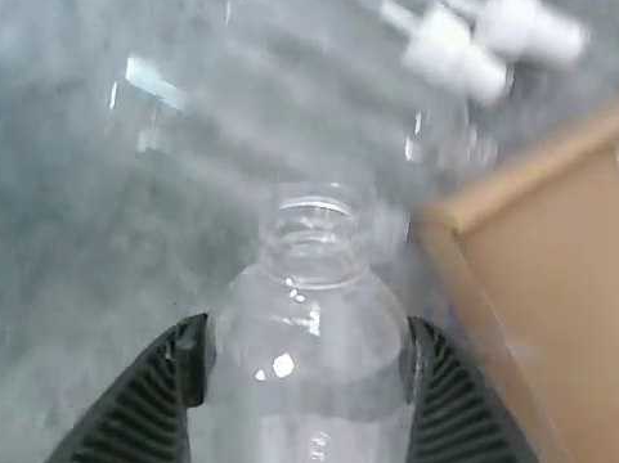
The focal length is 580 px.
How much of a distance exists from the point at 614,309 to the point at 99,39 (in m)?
0.239

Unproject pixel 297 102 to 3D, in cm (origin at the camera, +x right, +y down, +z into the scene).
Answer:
(-0.5, -5.2, 23.4)

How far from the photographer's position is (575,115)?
0.246 metres

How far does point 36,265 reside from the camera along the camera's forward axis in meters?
0.226

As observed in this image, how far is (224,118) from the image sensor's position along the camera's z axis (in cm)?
23.1

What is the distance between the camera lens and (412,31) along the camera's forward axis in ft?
0.780

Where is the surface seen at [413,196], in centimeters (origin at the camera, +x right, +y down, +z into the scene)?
(4.3, -1.5, 24.0)

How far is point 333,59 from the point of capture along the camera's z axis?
0.235 meters

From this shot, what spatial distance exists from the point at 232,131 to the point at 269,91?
0.86 inches

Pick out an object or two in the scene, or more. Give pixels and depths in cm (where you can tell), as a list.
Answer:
- clear bottle (315,319)
- cardboard box (579,319): 24.8 cm

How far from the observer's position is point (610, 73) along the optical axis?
0.247 metres

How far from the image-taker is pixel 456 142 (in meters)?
0.241

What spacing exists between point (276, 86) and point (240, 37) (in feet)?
0.076

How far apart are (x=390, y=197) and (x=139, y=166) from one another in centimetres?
10.0

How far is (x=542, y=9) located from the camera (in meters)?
0.236
